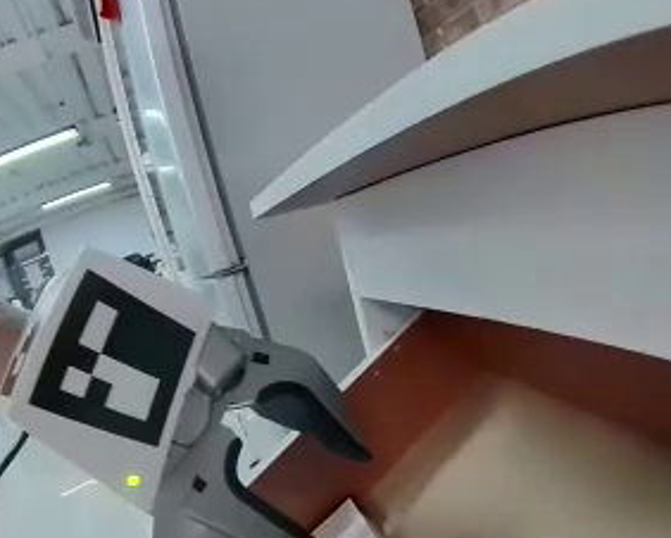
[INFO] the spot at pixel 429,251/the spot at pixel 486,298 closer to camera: the spot at pixel 486,298
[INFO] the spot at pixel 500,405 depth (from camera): 282 mm
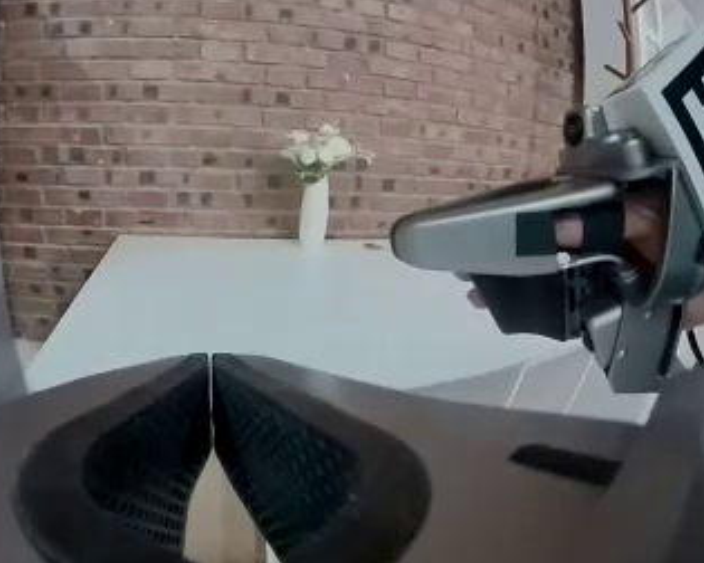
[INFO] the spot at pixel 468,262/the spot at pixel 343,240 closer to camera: the spot at pixel 468,262
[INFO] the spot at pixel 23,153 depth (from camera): 558 mm
